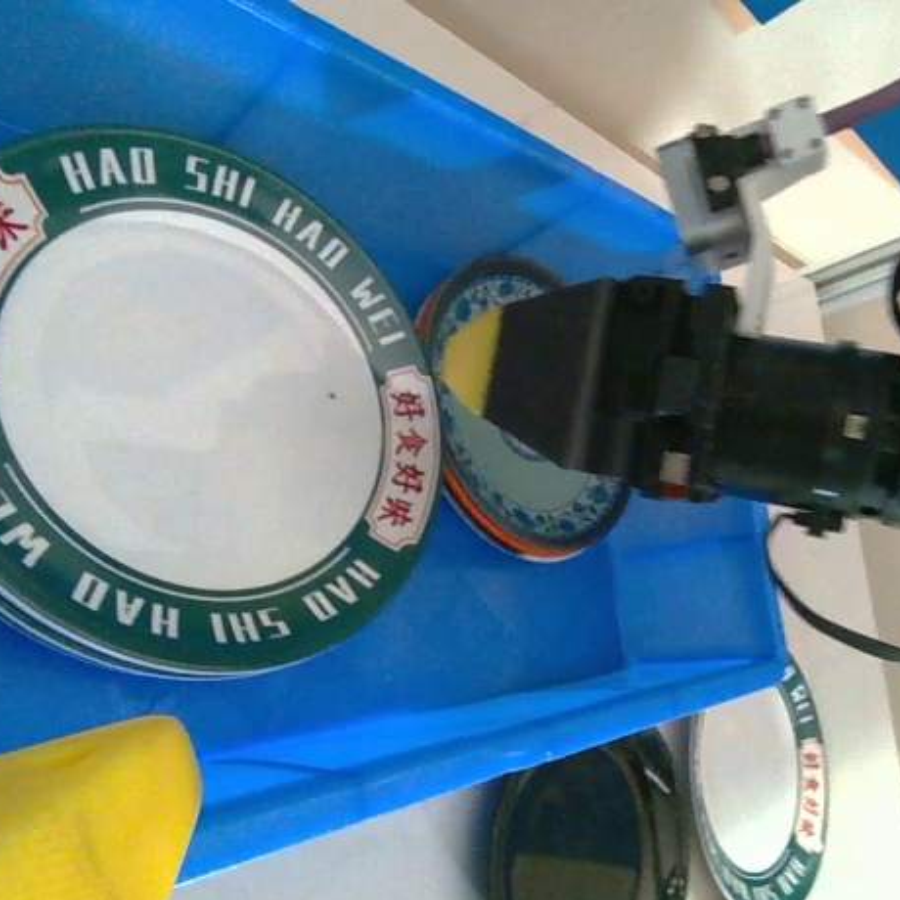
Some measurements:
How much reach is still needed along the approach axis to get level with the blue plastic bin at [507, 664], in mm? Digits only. 221
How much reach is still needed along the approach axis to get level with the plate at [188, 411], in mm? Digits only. 163
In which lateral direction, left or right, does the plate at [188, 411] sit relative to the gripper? left
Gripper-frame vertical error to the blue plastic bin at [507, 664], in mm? down 171
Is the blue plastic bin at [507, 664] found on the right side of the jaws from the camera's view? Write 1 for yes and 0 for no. 0
